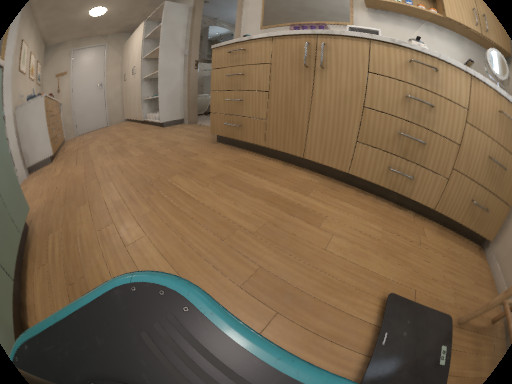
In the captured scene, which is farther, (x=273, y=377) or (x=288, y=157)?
(x=288, y=157)

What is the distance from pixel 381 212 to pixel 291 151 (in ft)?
2.031

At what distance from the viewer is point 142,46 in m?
1.811

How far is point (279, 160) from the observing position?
3.961 ft

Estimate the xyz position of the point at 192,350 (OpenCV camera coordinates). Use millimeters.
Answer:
(-70, 174, 134)

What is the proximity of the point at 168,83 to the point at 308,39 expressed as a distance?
206.0 cm

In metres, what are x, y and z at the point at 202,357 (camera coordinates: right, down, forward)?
(-0.058, 0.178, 0.128)

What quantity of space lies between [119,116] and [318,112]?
4444 mm

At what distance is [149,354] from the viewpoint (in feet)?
0.378

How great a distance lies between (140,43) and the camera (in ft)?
5.909

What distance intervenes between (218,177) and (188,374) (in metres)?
0.875

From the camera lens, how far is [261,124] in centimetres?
109.9

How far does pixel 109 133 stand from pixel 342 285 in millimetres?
3415

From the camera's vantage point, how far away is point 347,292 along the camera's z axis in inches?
15.50

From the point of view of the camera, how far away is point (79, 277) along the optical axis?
315 millimetres

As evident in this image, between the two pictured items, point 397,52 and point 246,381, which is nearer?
point 246,381

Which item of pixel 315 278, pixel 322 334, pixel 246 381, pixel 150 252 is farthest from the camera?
pixel 150 252

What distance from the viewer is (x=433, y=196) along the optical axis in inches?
23.27

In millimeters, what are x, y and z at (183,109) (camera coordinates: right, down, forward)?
(-1079, -1228, 2326)

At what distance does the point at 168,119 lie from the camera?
7.220ft

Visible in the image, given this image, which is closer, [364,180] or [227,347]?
[227,347]

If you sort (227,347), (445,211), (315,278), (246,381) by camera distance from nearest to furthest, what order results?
1. (246,381)
2. (227,347)
3. (315,278)
4. (445,211)

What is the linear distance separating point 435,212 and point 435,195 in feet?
0.517
